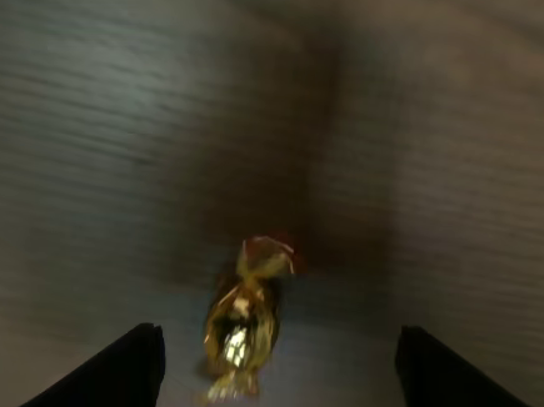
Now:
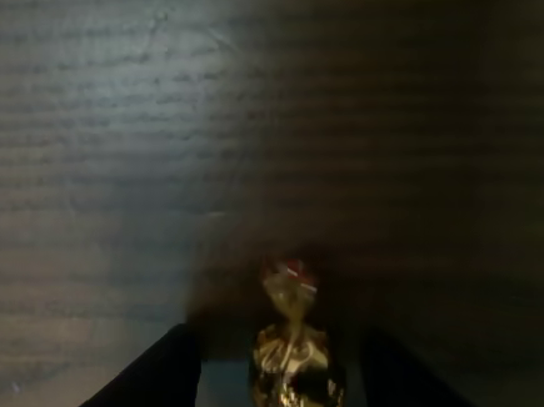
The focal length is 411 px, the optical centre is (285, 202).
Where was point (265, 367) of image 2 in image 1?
moved
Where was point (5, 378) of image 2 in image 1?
out of view
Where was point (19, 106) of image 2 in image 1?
out of view
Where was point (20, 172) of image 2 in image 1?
out of view
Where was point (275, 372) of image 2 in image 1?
moved
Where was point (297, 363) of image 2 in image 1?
moved
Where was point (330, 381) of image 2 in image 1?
on the gripper
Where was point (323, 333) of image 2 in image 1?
on the gripper
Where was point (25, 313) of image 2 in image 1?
out of view
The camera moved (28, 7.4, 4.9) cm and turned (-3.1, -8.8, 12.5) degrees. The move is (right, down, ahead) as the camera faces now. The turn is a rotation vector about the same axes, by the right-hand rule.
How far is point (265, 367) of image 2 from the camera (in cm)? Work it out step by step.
In image 1: it moved, so can't triangulate
Depth by eye ≈ 8.2 cm
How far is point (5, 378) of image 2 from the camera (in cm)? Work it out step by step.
In image 1: out of view, so can't triangulate
Depth by eye ≈ 10.2 cm
